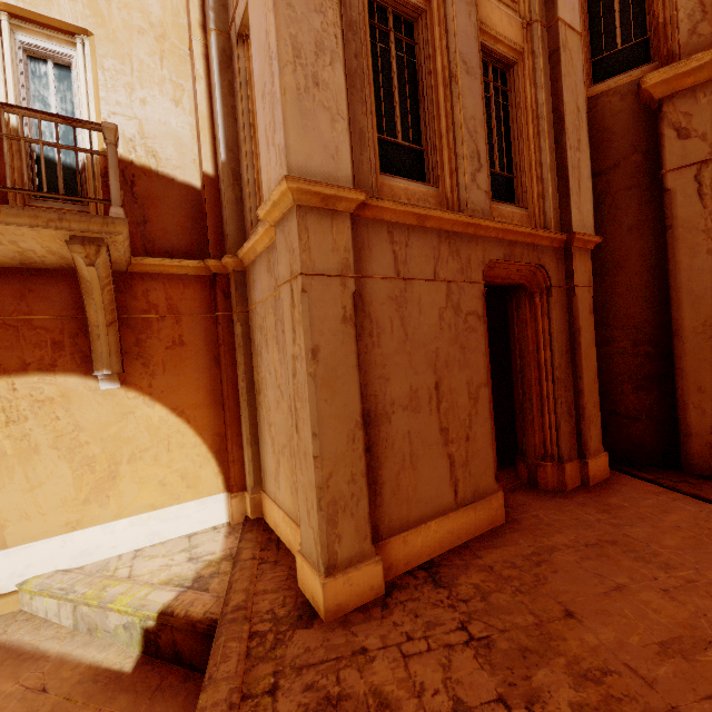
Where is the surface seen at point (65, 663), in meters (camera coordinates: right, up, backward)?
(-3.47, -3.67, -4.24)

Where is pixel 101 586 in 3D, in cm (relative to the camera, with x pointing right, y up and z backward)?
(-335, -304, -470)

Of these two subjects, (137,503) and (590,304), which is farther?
(590,304)

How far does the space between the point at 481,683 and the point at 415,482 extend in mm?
2037

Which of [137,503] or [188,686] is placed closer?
[188,686]

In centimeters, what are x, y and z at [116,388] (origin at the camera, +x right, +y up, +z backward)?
(-382, -52, -567)

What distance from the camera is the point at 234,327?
643cm

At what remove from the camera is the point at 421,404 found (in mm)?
4750

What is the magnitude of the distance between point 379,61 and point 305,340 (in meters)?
4.35

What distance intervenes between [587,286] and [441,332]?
3818mm

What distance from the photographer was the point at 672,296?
22.5 ft

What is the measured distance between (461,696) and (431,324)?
3765 mm

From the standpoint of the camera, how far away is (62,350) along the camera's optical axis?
5336 mm

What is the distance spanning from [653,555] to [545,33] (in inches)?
342

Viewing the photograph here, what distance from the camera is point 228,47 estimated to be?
20.3 feet

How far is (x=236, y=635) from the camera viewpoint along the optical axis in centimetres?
359

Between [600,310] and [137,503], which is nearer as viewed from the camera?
[137,503]

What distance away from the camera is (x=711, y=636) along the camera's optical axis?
321 cm

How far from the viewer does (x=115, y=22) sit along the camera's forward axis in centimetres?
584

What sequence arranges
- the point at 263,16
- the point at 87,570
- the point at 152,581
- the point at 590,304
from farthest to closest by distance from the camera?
1. the point at 590,304
2. the point at 87,570
3. the point at 152,581
4. the point at 263,16

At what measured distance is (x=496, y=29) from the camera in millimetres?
6066

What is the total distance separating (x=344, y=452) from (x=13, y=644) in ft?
16.3

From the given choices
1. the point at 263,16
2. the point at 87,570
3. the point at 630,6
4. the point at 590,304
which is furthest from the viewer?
the point at 630,6
